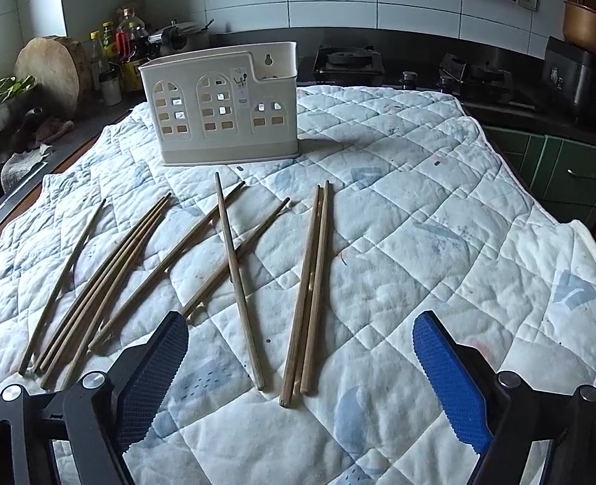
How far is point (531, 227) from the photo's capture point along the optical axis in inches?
10.99

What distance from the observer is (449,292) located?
239 mm

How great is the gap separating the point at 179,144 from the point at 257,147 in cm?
10.7

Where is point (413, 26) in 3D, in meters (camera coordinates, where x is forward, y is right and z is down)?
(0.960, 0.442, -0.815)

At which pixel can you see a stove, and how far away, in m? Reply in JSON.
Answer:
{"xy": [351, 62], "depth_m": 0.845}

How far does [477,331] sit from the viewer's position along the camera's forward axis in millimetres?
207

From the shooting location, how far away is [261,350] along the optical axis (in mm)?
213

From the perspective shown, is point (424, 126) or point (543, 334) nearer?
point (543, 334)

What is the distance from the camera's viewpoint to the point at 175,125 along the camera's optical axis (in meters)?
0.38

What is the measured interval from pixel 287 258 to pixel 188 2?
4.170ft

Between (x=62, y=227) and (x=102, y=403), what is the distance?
14.86 inches

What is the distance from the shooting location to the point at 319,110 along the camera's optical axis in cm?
55.1

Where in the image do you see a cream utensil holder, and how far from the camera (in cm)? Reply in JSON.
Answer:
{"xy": [221, 109], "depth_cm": 36.4}

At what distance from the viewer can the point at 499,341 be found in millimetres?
197

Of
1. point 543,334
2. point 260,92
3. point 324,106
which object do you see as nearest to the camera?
point 543,334

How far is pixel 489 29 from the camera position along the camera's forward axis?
891 mm

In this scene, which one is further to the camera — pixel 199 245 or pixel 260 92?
pixel 260 92

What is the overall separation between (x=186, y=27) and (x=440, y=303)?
112.5 cm

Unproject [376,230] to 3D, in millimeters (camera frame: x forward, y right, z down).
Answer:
(300, 75, -11)
